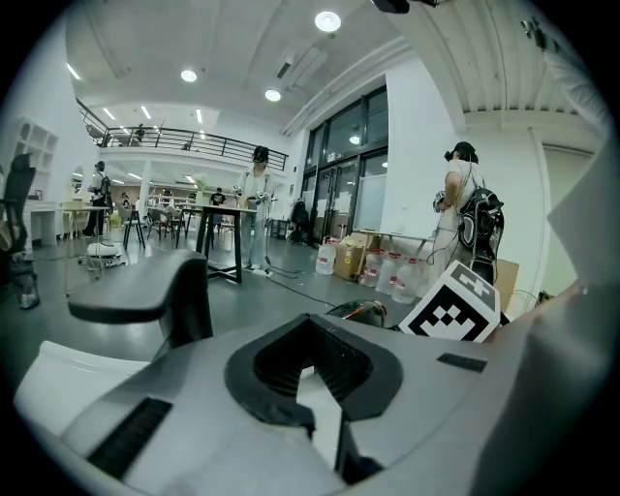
From the lens, point <328, 288> is about 1.66 m away.
Depth comparison of point <400, 173> and point <318, 308>: the farther is point <400, 173>.
Of point <360, 277> and point <305, 203>, the one farther from the camera is point <305, 203>.
